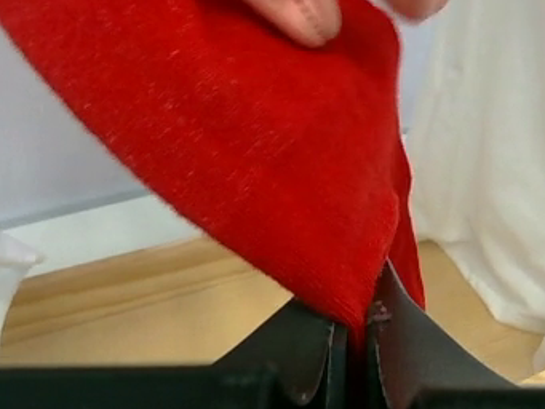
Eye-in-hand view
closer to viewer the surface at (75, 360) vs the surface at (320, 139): The surface at (320, 139).
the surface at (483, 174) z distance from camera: 48 centimeters.
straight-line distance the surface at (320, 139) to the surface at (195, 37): 3 centimeters.
